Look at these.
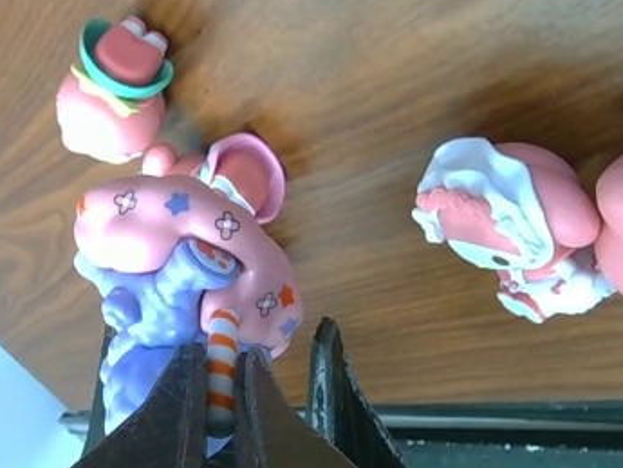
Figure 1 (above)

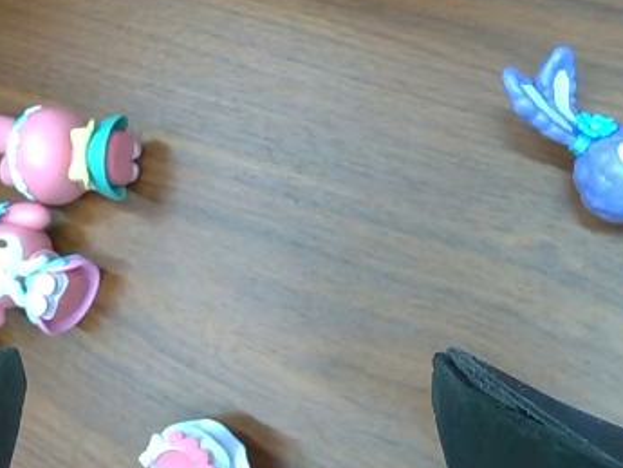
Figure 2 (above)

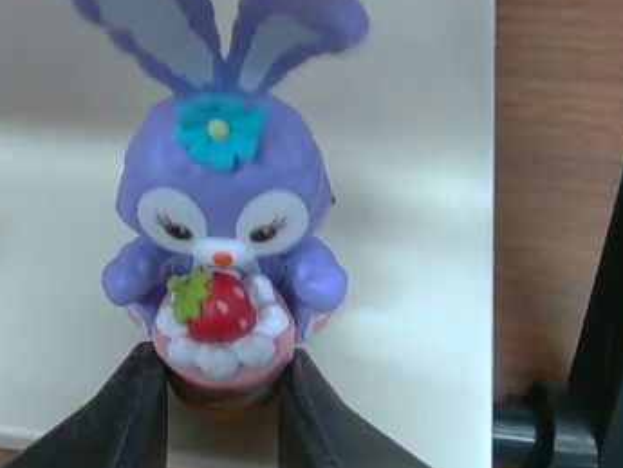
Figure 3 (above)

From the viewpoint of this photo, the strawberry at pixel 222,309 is 119 mm away.
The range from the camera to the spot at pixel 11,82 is 182 mm.
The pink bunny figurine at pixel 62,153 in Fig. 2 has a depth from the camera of 296 mm.
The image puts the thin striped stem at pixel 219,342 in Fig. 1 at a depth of 140 mm.
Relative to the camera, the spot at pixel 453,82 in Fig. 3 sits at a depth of 184 mm.
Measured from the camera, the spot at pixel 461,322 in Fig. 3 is 158 mm away.
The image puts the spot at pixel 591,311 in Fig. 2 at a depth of 268 mm.
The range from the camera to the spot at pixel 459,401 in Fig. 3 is 151 mm.
